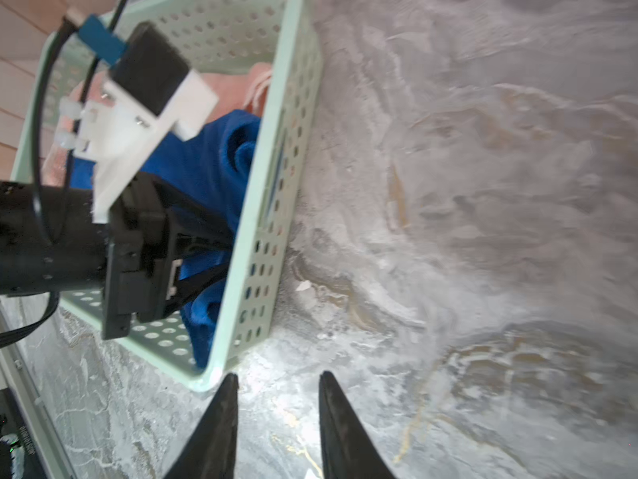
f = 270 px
1. Next, the distance between the spot at pixel (408, 448) and the spot at pixel (121, 196). I need it in cm. Format: JSON
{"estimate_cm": 23.0}
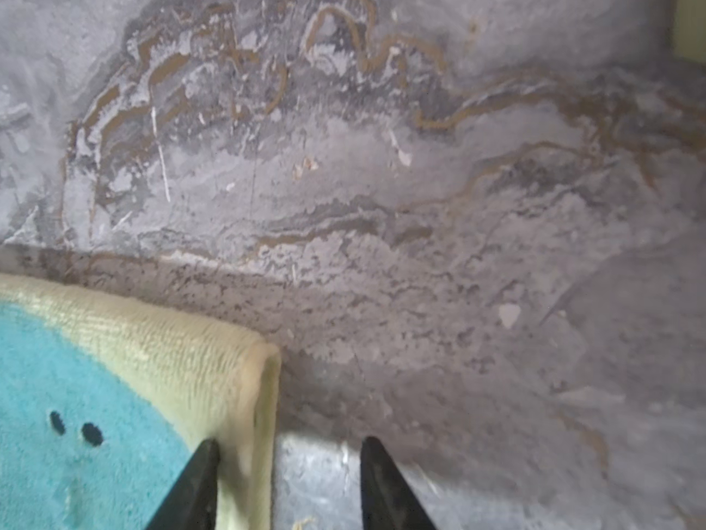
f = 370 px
2. Next, the distance between the spot at pixel (569, 310) and the spot at pixel (191, 17). I need it in cm. Format: JSON
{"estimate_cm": 12.6}
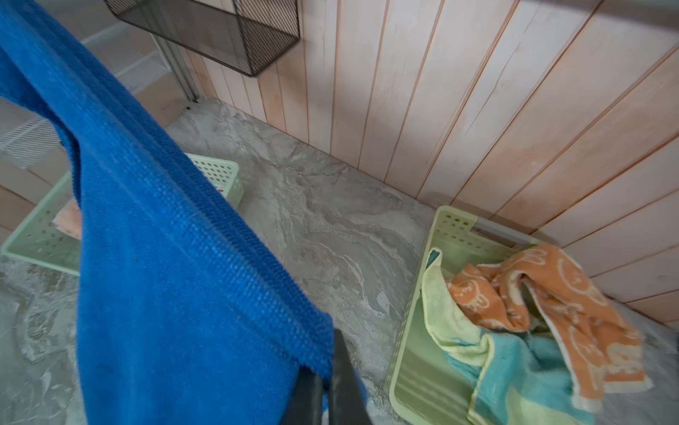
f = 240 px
3. Next, the distance between the spot at pixel (373, 366) and the spot at pixel (144, 264). I need it in cm. Format: JSON
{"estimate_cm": 35.6}
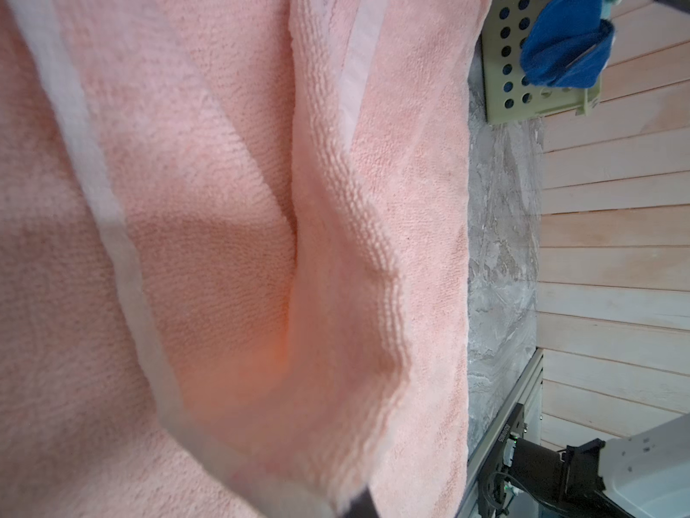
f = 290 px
4. Next, the distance between the spot at pixel (452, 373) and the spot at pixel (648, 111). I need it in cm. Format: JSON
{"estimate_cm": 60.2}
